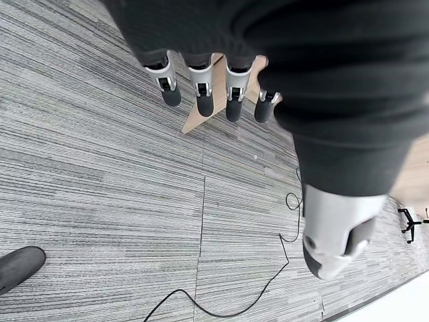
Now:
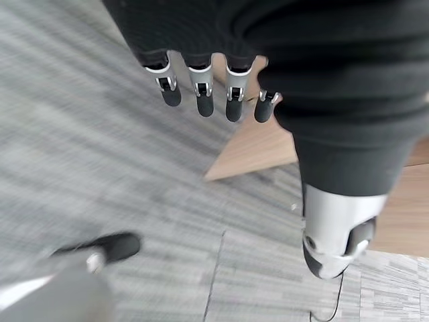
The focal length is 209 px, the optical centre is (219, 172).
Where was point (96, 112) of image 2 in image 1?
[75, 77]
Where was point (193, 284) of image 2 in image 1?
[188, 216]
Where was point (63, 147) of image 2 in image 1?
[53, 109]
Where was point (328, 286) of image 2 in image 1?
[290, 216]
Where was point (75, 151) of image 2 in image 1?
[64, 111]
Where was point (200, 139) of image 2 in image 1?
hidden
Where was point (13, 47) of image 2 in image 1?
out of view
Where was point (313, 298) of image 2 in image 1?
[280, 225]
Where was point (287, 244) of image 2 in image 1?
[254, 184]
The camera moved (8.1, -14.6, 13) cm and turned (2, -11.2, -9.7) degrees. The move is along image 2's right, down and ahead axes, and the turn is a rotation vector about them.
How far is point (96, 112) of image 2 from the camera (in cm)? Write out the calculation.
Same point in image 1: (75, 77)
Lens distortion: small
With the camera's turn undone = (75, 77) rotated by (-2, 11.2, 9.7) degrees = (145, 77)
Shift in x = 145 − 96 = 49 px
Pixels from centre = 145 − 219 = -74 px
Depth = (focal length × move right − pixels from centre × move ahead) / shift = (209 × 8.1 − (-74) × 13) / 49 = (1692.9 − (-962)) / 49 = 2654.9 / 49 = 54.2 cm
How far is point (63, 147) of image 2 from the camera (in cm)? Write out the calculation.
Same point in image 1: (53, 109)
Lens distortion: small
With the camera's turn undone = (53, 109) rotated by (-2, 11.2, 9.7) degrees = (123, 103)
Shift in x = 123 − 63 = 60 px
Pixels from centre = 123 − 219 = -96 px
Depth = (focal length × move right − pixels from centre × move ahead) / shift = (209 × 8.1 − (-96) × 13) / 60 = (1692.9 − (-1248)) / 60 = 2940.9 / 60 = 49.0 cm
